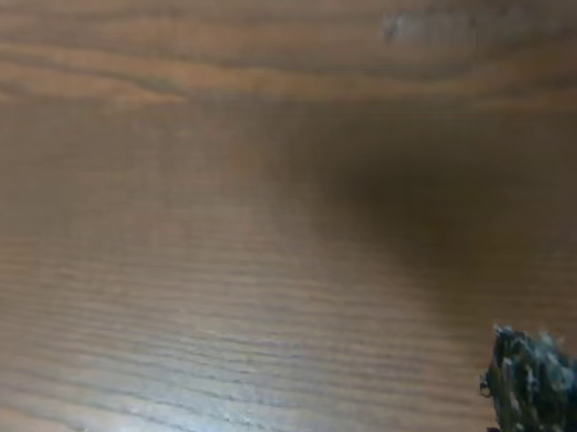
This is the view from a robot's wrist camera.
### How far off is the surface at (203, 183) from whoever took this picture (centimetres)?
25.0 cm

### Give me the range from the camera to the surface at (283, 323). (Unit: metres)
0.233 m

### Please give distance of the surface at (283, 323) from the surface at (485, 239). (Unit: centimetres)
9.8 cm

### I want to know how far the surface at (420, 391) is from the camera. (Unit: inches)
8.8 in

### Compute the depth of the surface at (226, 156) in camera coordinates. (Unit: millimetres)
252 mm

